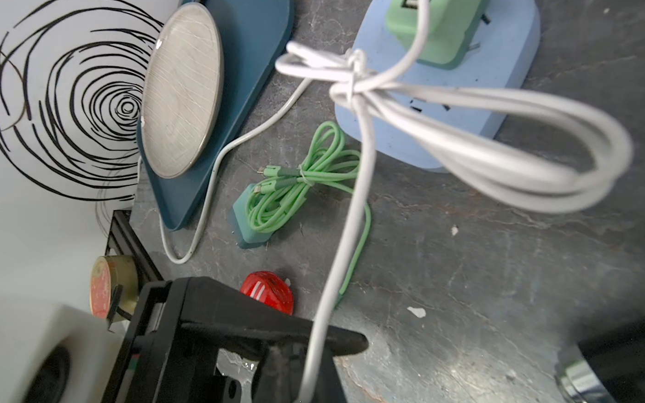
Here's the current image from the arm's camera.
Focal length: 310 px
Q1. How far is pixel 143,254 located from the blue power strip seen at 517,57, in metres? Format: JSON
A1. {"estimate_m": 0.513}

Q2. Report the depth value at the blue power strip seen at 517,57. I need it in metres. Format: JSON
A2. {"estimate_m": 0.151}

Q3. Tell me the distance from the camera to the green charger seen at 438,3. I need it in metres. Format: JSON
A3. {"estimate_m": 0.129}

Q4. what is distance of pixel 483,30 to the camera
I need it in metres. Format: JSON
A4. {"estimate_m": 0.158}

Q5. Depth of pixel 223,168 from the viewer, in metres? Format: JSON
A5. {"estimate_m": 0.345}

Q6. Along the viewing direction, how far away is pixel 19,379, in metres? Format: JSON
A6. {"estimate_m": 0.058}

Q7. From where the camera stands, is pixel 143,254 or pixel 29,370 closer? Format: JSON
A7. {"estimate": "pixel 29,370"}

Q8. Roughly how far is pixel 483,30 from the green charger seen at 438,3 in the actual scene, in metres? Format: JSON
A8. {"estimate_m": 0.044}

